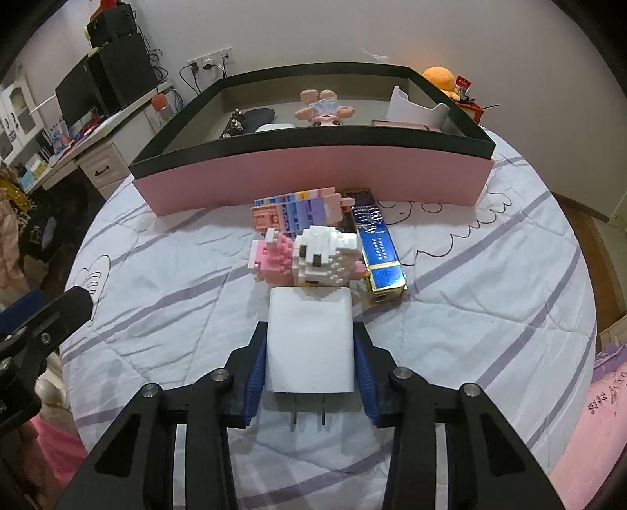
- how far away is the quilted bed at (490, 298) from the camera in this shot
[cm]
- 11.6 cm
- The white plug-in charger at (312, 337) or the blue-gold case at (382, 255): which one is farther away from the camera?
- the blue-gold case
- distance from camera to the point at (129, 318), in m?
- 0.134 m
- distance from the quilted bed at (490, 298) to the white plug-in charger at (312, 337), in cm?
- 11.1 cm
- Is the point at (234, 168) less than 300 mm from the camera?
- yes
